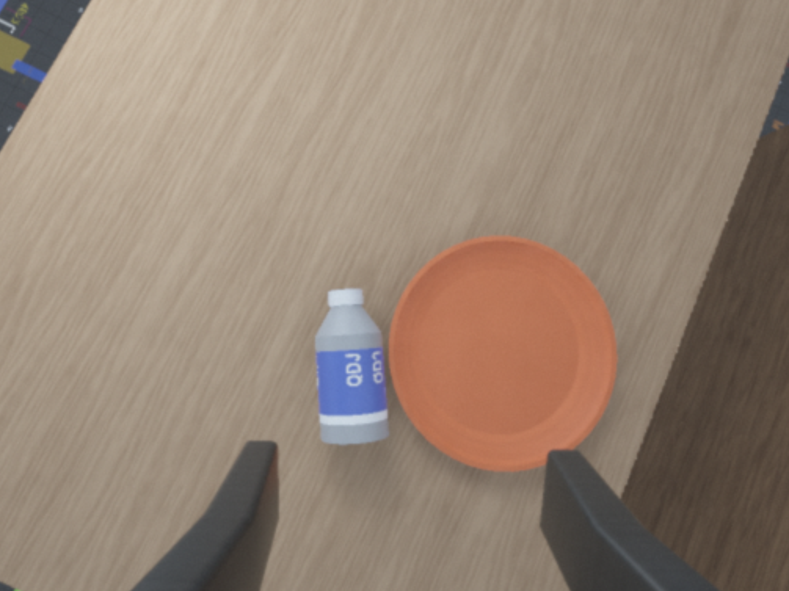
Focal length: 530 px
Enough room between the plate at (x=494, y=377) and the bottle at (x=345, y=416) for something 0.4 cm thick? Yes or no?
yes
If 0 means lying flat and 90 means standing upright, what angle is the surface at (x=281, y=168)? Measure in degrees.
0
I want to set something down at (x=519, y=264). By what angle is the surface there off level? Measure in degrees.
23
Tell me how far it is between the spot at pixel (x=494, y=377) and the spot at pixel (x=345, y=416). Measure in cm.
15.3
